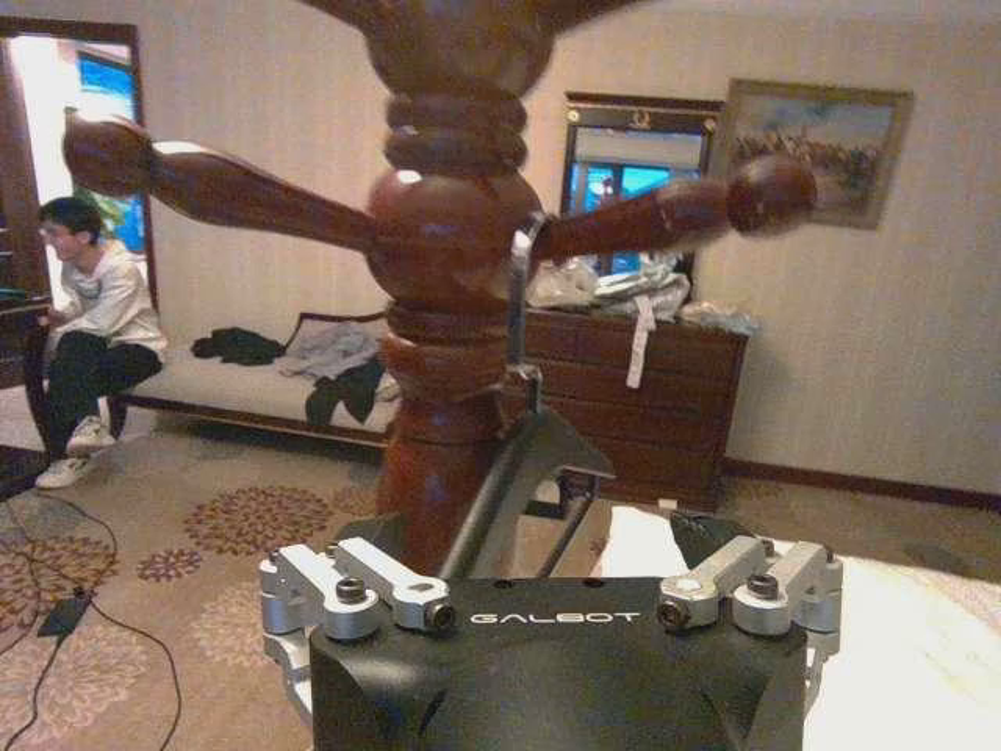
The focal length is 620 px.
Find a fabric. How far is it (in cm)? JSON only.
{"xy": [110, 305], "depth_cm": 285.1}
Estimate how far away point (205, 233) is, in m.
3.585
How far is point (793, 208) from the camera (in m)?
0.229
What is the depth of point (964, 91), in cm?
282.9
